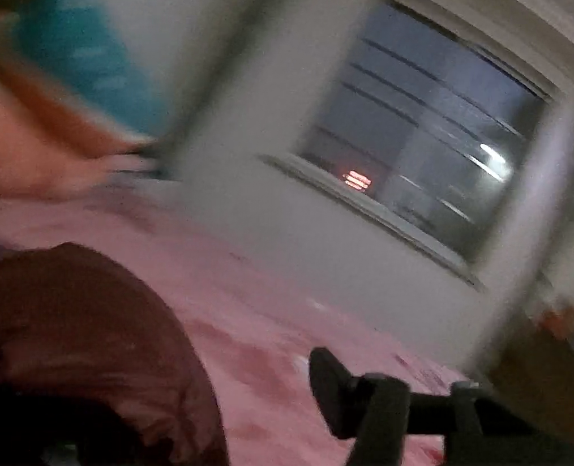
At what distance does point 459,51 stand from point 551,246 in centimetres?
142.0

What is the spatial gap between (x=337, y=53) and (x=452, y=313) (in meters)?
1.806

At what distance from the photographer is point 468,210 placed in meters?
2.590

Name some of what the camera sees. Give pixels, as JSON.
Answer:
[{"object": "jacket", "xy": [50, 343]}]

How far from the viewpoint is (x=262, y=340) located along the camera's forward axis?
82.7 cm

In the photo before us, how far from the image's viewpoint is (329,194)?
2.539 meters

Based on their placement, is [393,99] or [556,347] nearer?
[556,347]

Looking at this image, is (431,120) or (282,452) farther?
(431,120)

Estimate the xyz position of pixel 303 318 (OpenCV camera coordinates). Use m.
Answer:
(0.048, 0.236, 1.149)

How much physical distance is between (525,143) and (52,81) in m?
2.844

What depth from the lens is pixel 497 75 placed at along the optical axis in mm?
2521

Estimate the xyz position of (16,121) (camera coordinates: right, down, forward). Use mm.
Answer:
(-477, -212, 620)

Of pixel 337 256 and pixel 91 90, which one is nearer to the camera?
pixel 91 90

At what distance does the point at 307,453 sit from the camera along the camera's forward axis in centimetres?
52.3

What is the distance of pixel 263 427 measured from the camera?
0.530m

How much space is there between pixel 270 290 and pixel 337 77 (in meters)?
1.847

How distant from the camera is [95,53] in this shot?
63.1 cm

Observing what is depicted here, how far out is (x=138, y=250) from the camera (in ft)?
2.961
